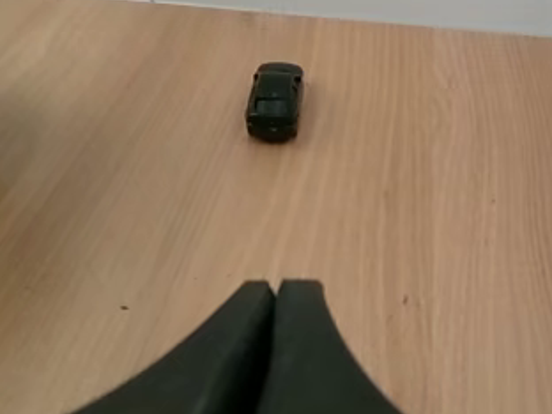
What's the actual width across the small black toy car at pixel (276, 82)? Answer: 27 millimeters
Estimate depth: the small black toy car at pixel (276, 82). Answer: 380 millimeters
